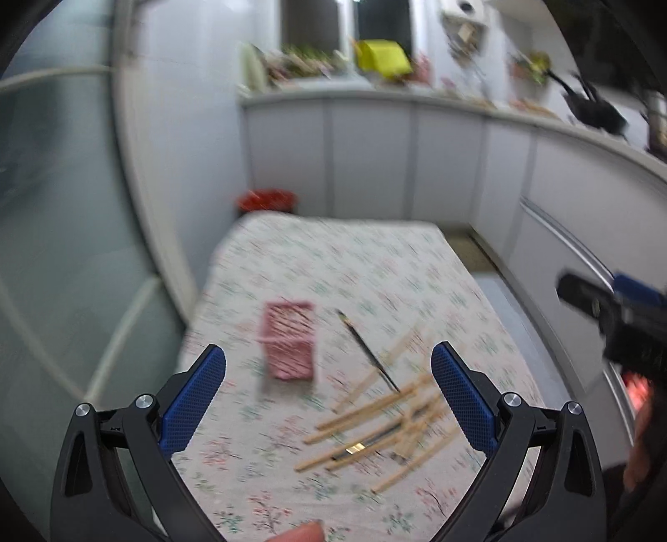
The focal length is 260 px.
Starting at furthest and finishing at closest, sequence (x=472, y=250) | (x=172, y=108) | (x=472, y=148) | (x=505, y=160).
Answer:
(x=472, y=250), (x=472, y=148), (x=505, y=160), (x=172, y=108)

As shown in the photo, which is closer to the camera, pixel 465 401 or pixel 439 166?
pixel 465 401

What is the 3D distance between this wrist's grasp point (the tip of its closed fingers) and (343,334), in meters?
0.316

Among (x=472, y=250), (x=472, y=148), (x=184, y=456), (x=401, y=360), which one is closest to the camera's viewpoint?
(x=184, y=456)

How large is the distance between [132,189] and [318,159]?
95.3 cm

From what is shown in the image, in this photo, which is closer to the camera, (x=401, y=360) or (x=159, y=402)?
(x=159, y=402)

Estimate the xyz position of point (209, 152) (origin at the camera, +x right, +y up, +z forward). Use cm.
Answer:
(-40.8, 41.9, 73.5)

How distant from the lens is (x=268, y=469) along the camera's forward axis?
0.249 meters

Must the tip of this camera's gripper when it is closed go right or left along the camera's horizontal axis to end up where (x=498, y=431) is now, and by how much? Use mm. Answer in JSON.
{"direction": "right", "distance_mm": 53}

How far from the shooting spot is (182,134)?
0.560m

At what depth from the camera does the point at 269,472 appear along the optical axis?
9.69 inches

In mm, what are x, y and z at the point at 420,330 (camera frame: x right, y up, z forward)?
(165, -99, 436)

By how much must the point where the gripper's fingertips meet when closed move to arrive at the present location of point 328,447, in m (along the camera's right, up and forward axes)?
(0.000, -0.186, 0.147)

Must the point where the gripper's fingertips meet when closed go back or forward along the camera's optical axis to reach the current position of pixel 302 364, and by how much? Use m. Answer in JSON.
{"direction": "forward", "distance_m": 0.209}

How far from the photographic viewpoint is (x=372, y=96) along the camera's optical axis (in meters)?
0.919

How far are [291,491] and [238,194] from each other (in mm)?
1079

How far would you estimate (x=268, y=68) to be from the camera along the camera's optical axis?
1191 mm

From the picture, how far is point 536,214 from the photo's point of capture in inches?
28.49

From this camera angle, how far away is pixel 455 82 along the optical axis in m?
1.153

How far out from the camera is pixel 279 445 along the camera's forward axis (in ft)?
0.913

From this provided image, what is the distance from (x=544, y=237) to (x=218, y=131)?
126.7 centimetres

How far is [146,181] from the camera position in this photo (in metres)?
0.309

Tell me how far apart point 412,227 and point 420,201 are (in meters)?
0.573

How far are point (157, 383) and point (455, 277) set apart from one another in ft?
2.148

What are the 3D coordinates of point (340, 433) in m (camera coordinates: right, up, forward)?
(0.015, -0.209, 0.293)

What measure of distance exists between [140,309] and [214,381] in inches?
12.87

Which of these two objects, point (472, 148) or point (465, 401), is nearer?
point (465, 401)
